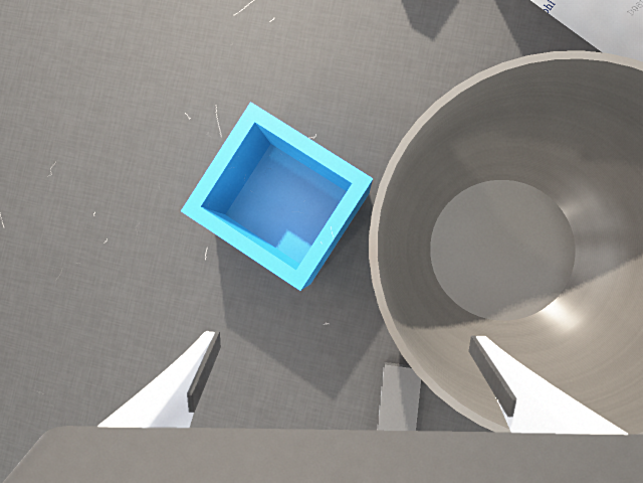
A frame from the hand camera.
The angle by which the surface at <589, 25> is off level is 90 degrees.
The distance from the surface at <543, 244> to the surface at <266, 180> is 7.0 inches.
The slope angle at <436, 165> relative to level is 53 degrees.
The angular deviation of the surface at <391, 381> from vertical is 90 degrees.
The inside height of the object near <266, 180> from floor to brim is 1.7 inches.
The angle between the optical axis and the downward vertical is 5 degrees.
